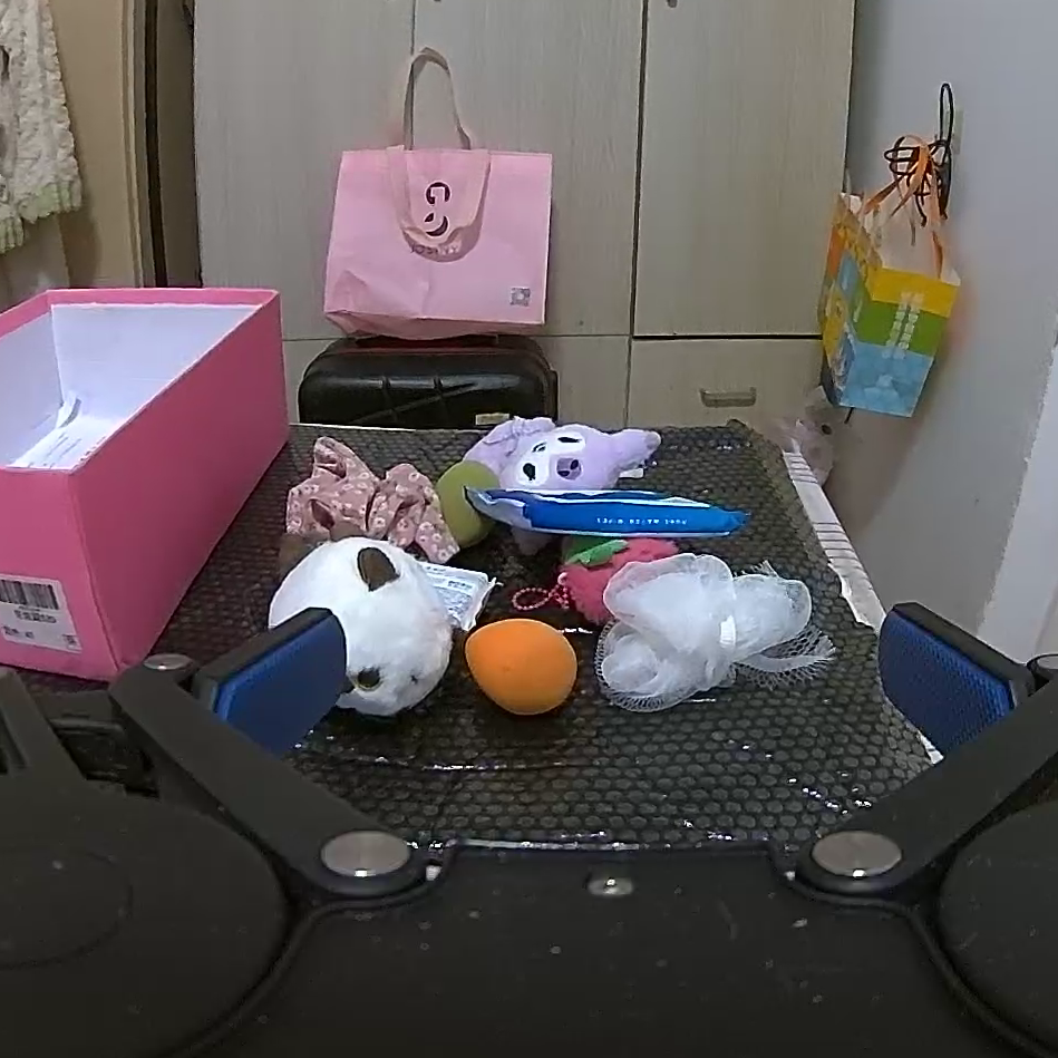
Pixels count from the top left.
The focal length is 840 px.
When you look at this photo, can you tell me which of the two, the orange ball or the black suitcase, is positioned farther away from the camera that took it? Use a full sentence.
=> Seen from the camera, of the orange ball and the black suitcase the further one is the black suitcase.
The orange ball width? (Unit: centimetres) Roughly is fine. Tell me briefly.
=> The estimated width of the orange ball is 4 cm.
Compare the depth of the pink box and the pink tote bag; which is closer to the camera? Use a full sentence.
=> Of the pink box and the pink tote bag, the lower depth value goes to the pink box.
